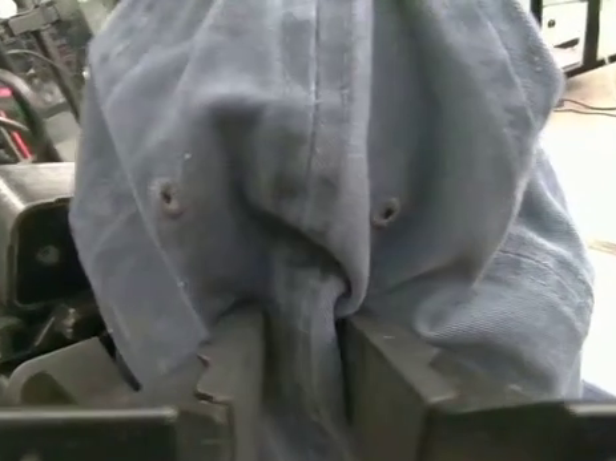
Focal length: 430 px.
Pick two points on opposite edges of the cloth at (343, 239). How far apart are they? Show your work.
Real size ≈ 12.6 cm
Opposite edges: (76, 239), (580, 239)
Apparent size = 580 − 76 = 504 px
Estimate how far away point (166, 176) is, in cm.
8.9
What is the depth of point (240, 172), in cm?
8.7
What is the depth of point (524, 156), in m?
0.087
